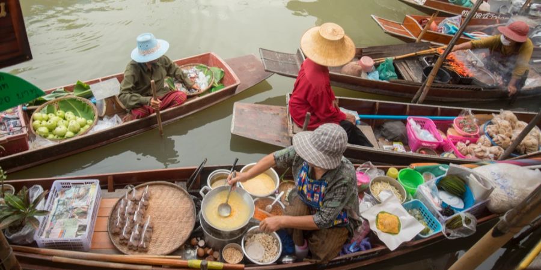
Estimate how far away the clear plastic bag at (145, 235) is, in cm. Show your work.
Endpoints: (149, 216), (142, 251)
True span ≈ 39.2 cm
Span in the image = √((149 − 142)² + (251 − 216)²) = 36 px
Focal length ≈ 320 px
Depth = focal length × true span / span in the image = 320 × 39.2 / 36 = 348.4 cm
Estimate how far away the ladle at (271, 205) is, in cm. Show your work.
Endpoints: (284, 191), (265, 210)
True span ≈ 32.3 cm
Span in the image = √((284 − 265)² + (210 − 191)²) = 27 px
Depth = focal length × true span / span in the image = 320 × 32.3 / 27 = 382.8 cm
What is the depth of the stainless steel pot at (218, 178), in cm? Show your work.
Endpoints: (206, 180), (230, 173)
True span ≈ 31.8 cm
Span in the image = √((230 − 206)² + (180 − 173)²) = 25 px
Depth = focal length × true span / span in the image = 320 × 31.8 / 25 = 407.0 cm
